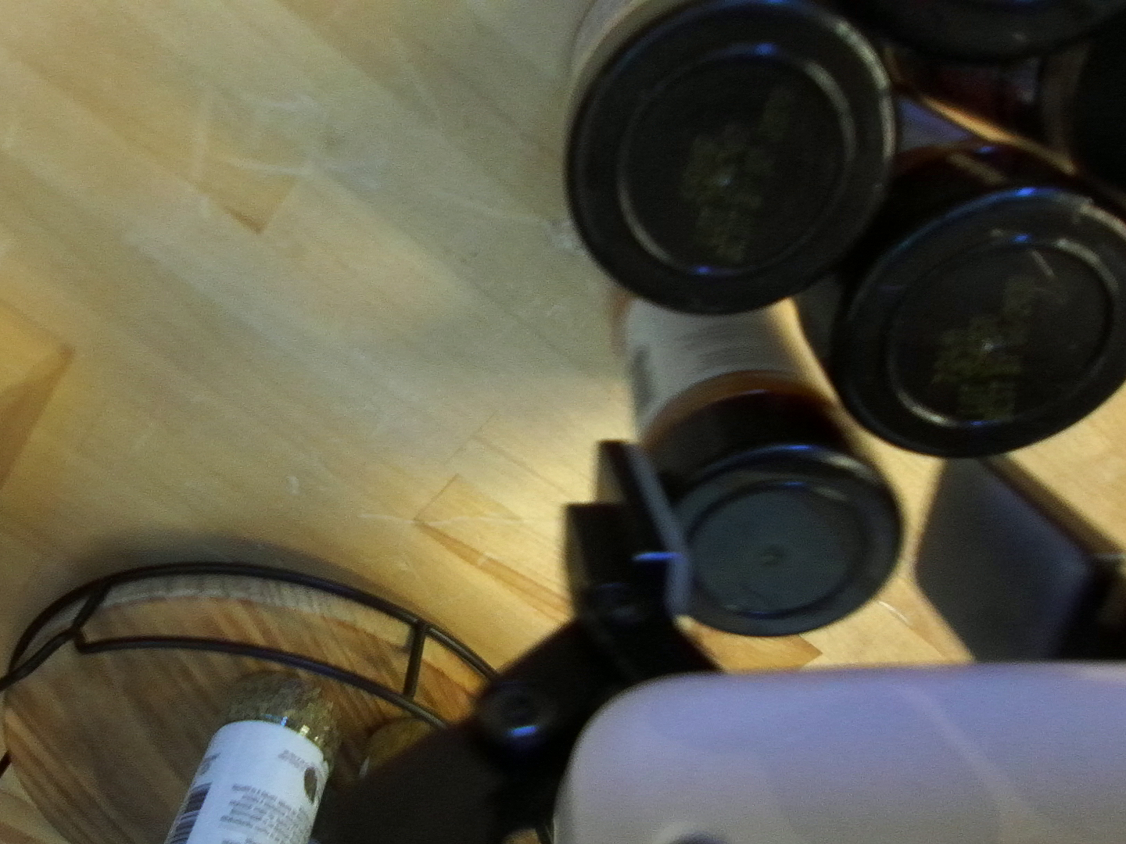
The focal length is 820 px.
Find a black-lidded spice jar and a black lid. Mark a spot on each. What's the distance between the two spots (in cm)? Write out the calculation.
Black-lidded spice jar: at (787, 514), depth ≈ 13.8 cm
Black lid: at (729, 153), depth ≈ 10.9 cm
Offset in the image plane ≈ 5.4 cm
Depth offset = 13.8 - 10.9 = 2.9 cm
Total distance = √(offset in the image plane² + depth offset²) = √(5.4² + 2.9²) = 6.1 cm
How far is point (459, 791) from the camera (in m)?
0.10
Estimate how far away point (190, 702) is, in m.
0.32
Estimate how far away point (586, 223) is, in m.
0.12
